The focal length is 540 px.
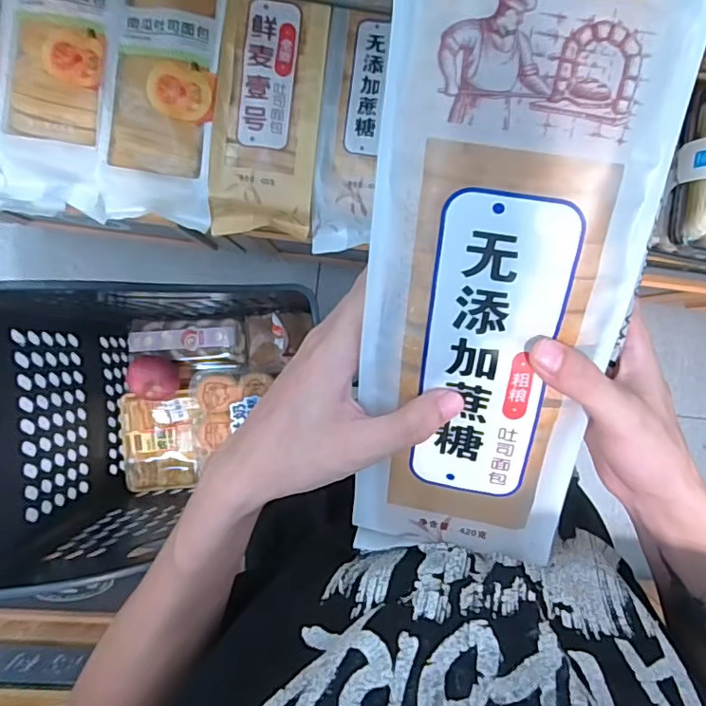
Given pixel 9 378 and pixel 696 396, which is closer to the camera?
pixel 9 378

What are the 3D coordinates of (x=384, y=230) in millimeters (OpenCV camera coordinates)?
(15, -52, 228)

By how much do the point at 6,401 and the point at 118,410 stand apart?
277 mm

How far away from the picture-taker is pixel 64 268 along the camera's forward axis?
138.6 cm

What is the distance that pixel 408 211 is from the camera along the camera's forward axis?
22.0 cm

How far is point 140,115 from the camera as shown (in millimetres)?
645

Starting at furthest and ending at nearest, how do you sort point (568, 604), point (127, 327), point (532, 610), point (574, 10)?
point (127, 327) > point (568, 604) > point (532, 610) > point (574, 10)

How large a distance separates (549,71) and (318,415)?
0.17 m

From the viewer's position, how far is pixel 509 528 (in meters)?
0.29

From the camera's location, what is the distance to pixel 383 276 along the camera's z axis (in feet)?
0.77

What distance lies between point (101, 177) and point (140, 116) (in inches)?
3.25

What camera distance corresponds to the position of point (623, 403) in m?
0.23

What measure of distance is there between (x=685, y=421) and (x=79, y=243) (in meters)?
1.57

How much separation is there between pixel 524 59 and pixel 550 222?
0.195 feet

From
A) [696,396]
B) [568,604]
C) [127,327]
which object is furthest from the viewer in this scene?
[696,396]

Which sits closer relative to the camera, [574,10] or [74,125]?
[574,10]

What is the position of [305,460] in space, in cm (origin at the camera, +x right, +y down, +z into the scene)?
(-2.0, 5.0, 25.9)

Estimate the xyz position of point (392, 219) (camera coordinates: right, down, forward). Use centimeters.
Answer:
(1.8, -5.5, 22.5)

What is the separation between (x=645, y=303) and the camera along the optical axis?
4.003 feet

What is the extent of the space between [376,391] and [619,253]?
126mm

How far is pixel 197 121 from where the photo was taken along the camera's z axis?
2.080ft

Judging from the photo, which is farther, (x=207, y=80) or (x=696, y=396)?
(x=696, y=396)

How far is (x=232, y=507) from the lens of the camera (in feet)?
0.90
